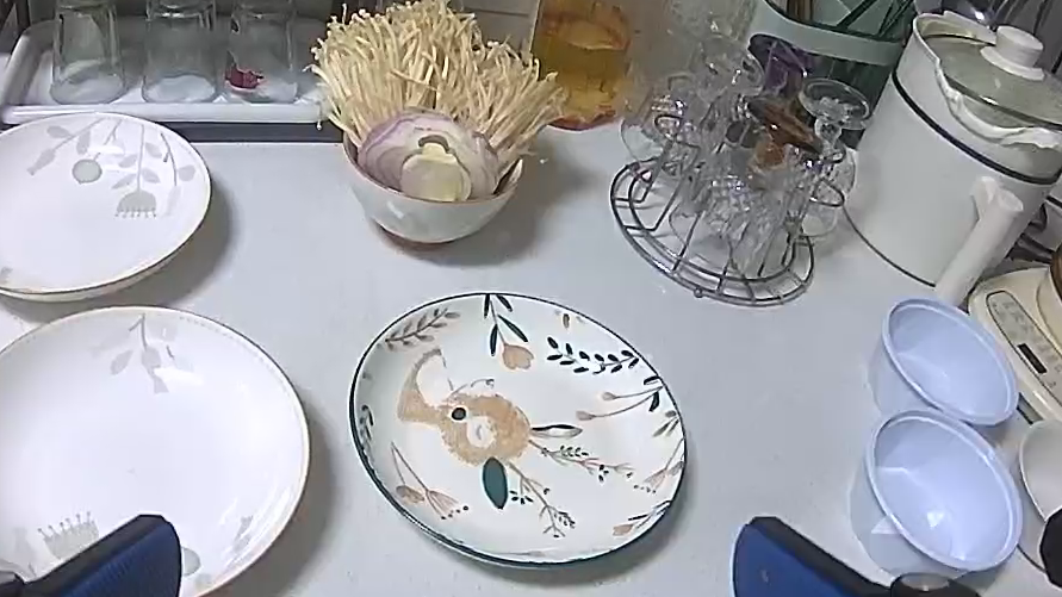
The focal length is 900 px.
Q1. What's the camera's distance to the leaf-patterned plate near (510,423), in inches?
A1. 19.7 in

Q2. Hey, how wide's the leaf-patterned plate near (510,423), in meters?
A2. 0.184 m

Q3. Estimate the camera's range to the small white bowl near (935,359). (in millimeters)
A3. 611 mm

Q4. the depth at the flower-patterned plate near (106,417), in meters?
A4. 0.460 m

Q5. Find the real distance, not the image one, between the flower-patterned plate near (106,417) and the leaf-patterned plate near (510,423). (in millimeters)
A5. 225 mm

